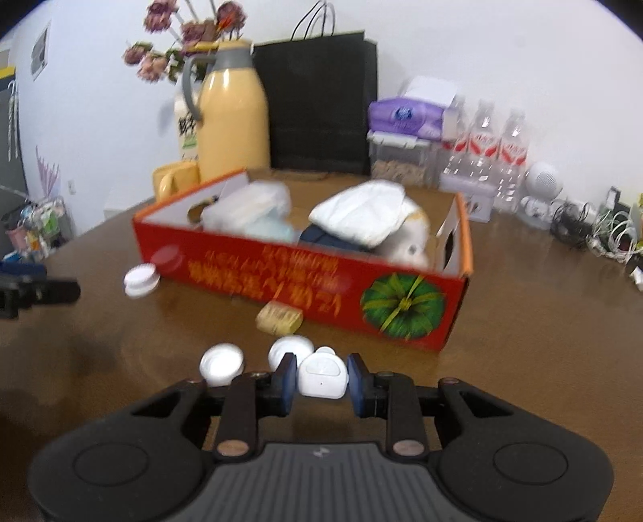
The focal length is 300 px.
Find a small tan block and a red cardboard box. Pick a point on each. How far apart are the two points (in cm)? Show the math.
Small tan block: at (280, 318), depth ~ 23.4 cm
Red cardboard box: at (305, 285), depth ~ 22.5 cm
Offset in the image plane ~ 3.3 cm
Depth offset = 23.4 - 22.5 = 0.9 cm
Total distance = sqrt(offset in the image plane**2 + depth offset**2) = sqrt(3.3**2 + 0.9**2) = 3.4 cm
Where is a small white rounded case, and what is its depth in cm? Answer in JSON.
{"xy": [321, 376], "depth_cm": 11.9}
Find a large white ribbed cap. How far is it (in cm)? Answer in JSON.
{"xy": [140, 280], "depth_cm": 27.0}
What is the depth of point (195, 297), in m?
0.272
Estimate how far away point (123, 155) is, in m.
0.884
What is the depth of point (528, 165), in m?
0.466
